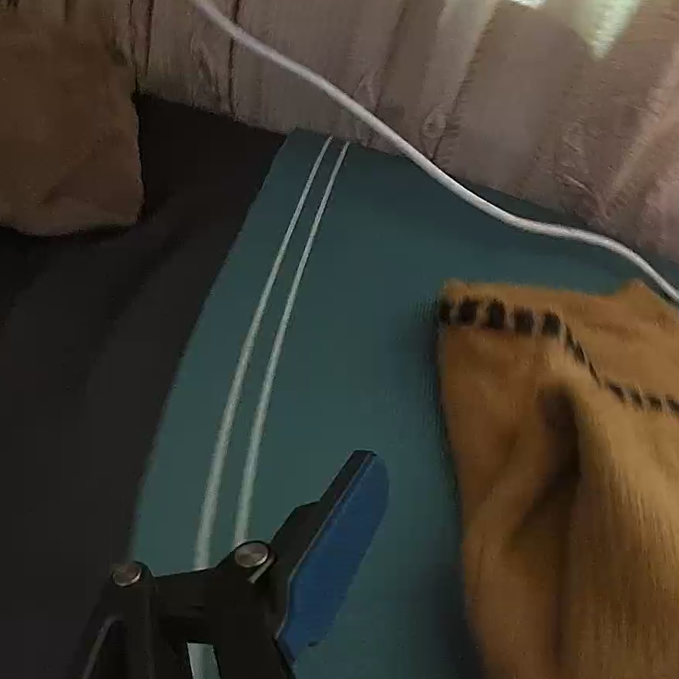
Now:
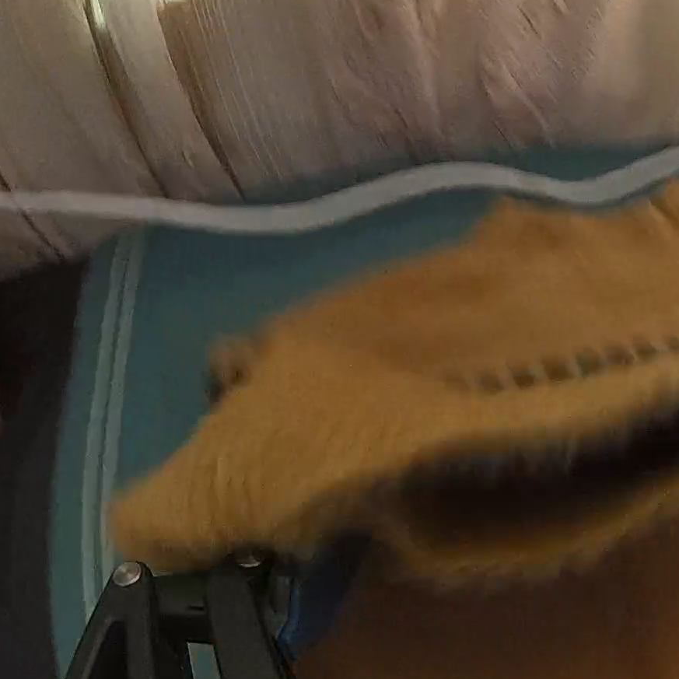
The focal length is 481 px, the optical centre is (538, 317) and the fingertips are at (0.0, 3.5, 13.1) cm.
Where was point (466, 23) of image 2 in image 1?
[661, 150]
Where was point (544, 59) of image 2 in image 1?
out of view
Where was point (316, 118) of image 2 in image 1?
[528, 154]
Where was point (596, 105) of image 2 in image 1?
out of view
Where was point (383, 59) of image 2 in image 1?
[609, 146]
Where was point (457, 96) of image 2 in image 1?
[628, 192]
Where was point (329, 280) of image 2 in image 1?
[517, 278]
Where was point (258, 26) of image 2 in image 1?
[540, 61]
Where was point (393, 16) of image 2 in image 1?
[639, 124]
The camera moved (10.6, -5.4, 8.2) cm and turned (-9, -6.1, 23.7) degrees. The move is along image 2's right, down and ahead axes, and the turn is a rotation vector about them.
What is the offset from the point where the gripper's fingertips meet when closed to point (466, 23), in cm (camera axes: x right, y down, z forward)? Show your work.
In image 1: (661, 150)
Lens distortion: too large to triangulate
Depth by eye ≈ 24.5 cm
Right of the camera ≈ -4.3 cm
Down from the camera ≈ -17.5 cm
Offset = (right, down, depth) − fingertips = (-4.3, -17.5, 24.5) − (0.0, 3.5, 13.1) = (-4.3, -21.0, 11.4) cm
Would closing now pinch that exact spot? no
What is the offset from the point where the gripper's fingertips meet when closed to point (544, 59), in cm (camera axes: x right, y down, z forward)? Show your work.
In image 1: out of view, so can't triangulate
Depth by eye ≈ 28.1 cm
Right of the camera ≈ 0.4 cm
Down from the camera ≈ -16.9 cm
Offset = (right, down, depth) − fingertips = (0.4, -16.9, 28.1) − (0.0, 3.5, 13.1) = (0.4, -20.4, 15.0) cm
Would closing now pinch that exact spot? no
